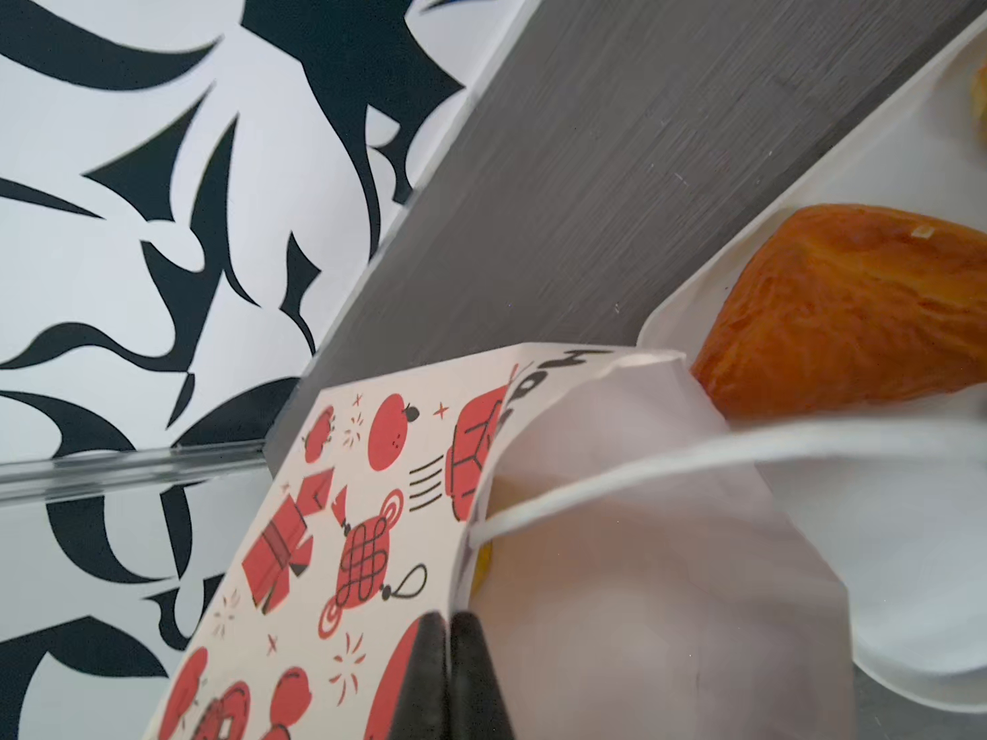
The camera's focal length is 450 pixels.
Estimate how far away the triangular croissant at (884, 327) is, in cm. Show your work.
Actual size ~ 8.4 cm
Opposite edges: (869, 206), (894, 400)
Size in pixels = sqrt((894 - 869)**2 + (400 - 206)**2) = 196 px
Depth = focal length * actual size / size in pixels = 450 * 8.4 / 196 = 19.3 cm
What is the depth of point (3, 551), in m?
0.457
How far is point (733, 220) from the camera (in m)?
0.264
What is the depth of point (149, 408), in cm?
52.0
